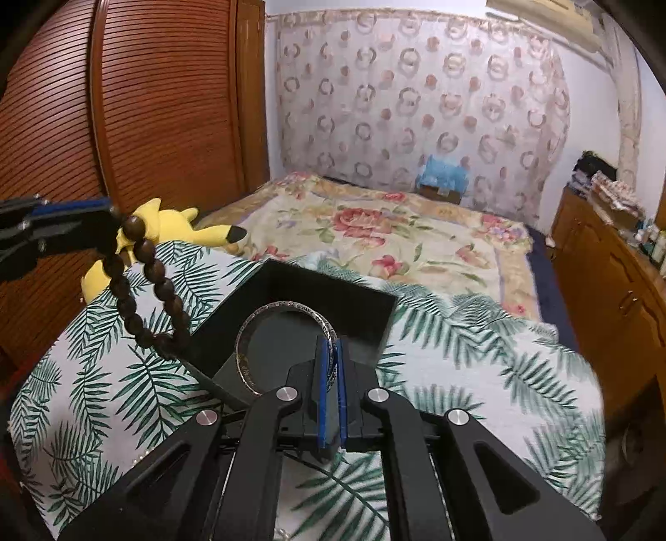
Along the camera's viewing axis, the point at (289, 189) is 124.5 centimeters out.
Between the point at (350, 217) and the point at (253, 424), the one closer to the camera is the point at (253, 424).
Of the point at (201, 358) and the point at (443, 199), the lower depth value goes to the point at (201, 358).
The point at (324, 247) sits 88.0 centimeters from the camera.
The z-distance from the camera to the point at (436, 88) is 130.8 centimeters.
